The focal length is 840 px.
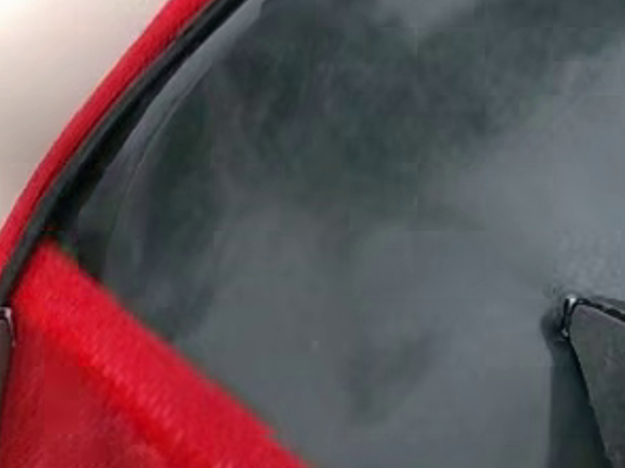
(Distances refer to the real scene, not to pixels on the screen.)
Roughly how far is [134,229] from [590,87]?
6.7 cm

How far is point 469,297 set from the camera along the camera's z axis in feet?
0.36

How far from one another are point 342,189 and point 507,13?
3.8cm

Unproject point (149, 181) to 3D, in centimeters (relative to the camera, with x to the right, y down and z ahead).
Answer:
(-2.1, -0.7, 10.5)

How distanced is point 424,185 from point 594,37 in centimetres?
3.6

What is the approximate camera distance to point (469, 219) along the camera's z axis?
0.11 meters

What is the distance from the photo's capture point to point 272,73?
4.50 inches

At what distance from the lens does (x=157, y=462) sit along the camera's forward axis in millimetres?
93

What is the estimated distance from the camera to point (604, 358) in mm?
98

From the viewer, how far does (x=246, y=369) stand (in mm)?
100

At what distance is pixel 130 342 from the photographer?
3.80 inches

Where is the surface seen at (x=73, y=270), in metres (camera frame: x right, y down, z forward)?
(-0.029, 0.004, 0.099)

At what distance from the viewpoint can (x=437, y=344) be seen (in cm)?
10.6

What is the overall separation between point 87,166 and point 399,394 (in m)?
0.05

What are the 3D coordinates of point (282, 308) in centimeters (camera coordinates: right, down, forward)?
(-0.4, 0.9, 10.3)

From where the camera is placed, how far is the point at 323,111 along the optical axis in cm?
11.4
